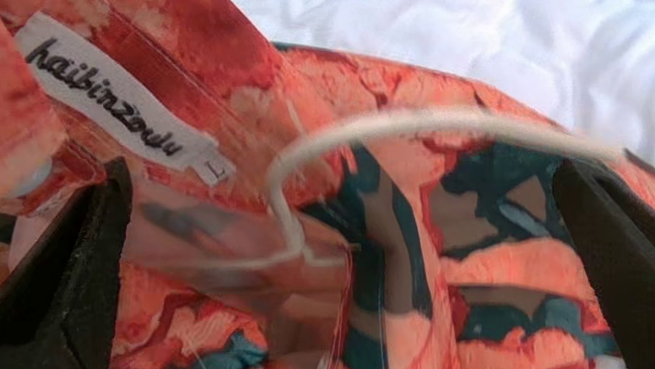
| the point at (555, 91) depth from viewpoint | 14.6 in. |
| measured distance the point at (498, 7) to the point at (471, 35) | 1.1 in. |
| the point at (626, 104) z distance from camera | 13.7 in. |
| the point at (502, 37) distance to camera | 15.3 in. |
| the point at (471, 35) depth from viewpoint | 15.6 in. |
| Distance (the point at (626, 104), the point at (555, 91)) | 1.7 in. |
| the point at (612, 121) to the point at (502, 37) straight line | 3.7 in. |
